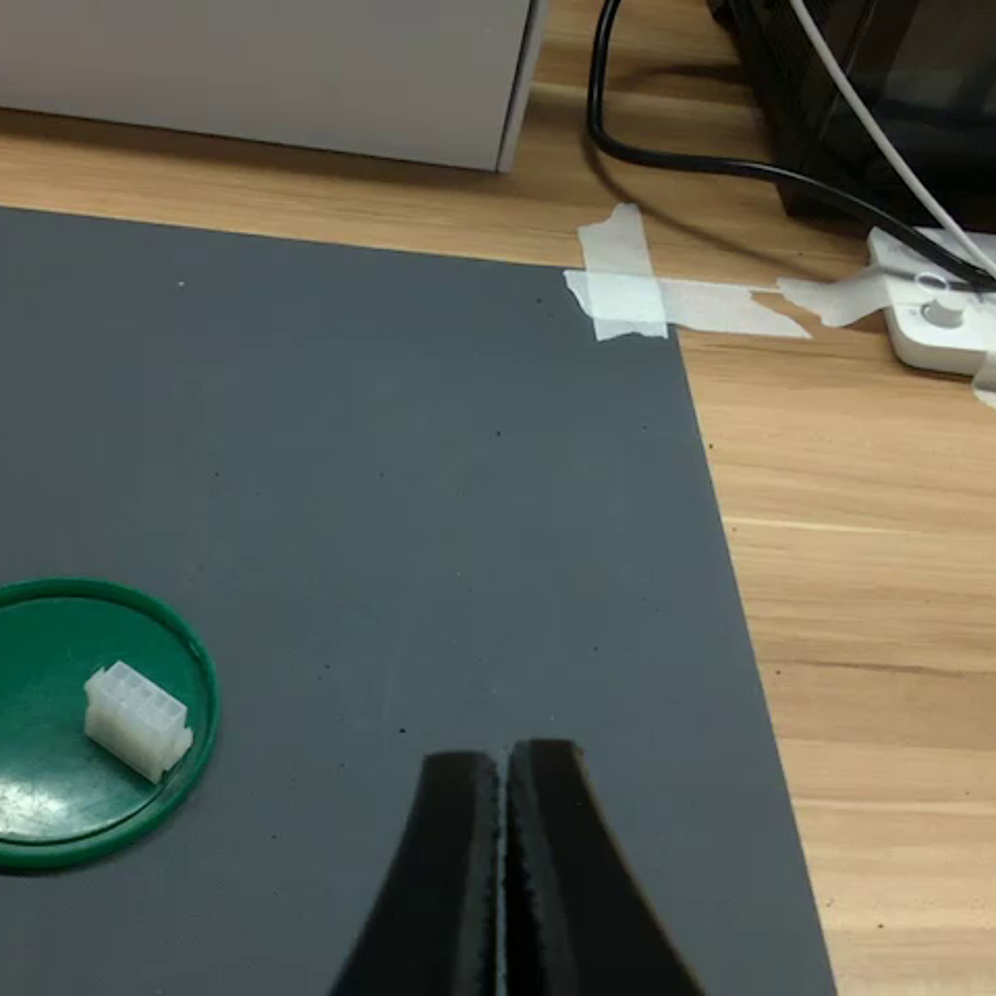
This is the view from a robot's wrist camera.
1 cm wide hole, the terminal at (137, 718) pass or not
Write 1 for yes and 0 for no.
0
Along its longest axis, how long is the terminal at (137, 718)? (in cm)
3.1 cm
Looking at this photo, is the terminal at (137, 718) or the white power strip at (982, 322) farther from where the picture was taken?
The white power strip
